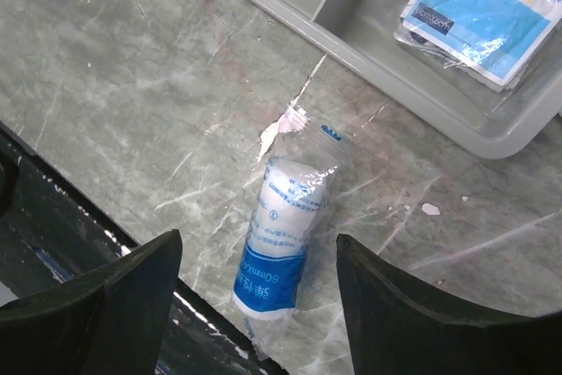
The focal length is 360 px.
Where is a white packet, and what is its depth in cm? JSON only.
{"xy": [308, 159], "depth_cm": 18.4}
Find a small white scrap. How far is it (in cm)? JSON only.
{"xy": [429, 209], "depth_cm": 17.0}
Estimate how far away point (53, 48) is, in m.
0.228
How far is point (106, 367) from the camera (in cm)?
8.3
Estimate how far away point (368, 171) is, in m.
0.176
